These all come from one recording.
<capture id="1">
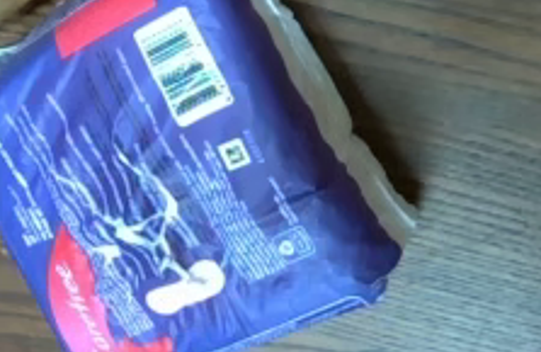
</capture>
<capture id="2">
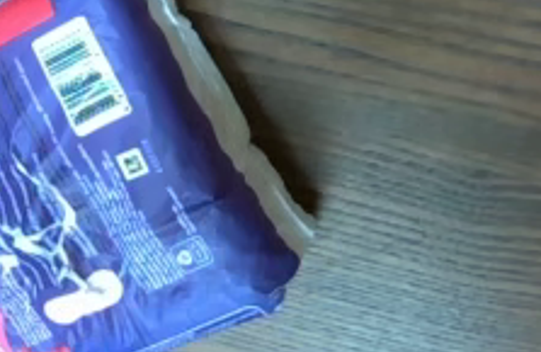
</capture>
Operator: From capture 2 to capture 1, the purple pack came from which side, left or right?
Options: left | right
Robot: left
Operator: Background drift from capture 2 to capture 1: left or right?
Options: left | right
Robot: right
